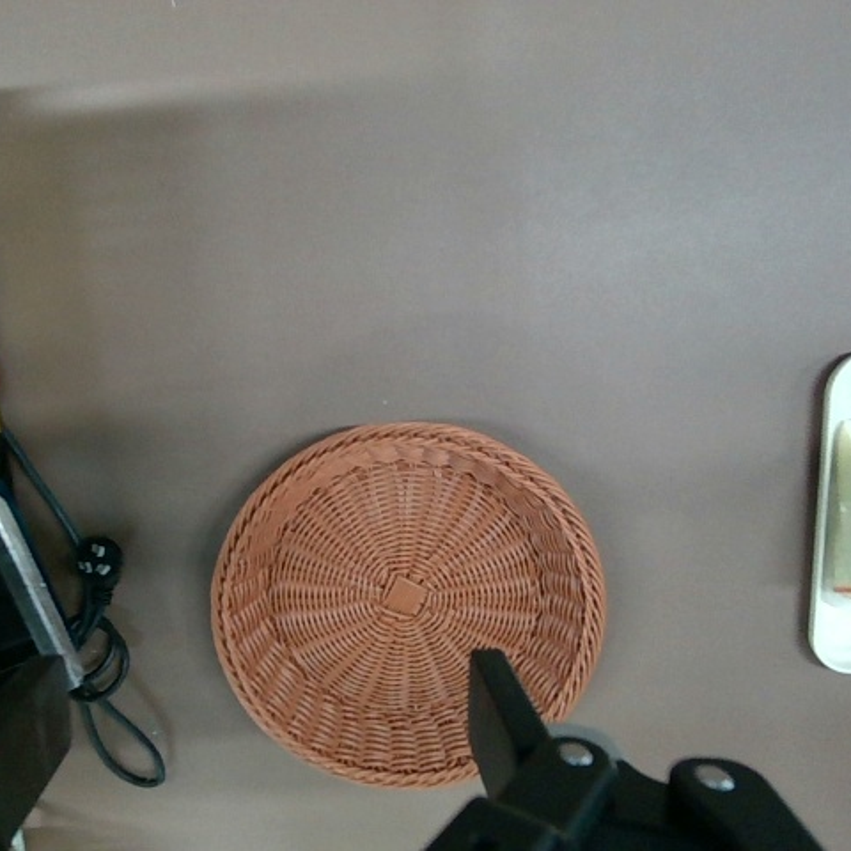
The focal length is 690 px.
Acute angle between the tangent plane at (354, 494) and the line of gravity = 89 deg
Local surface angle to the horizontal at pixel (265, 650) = 54 deg
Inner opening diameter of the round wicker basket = 0.271m
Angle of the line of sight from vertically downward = 11 deg
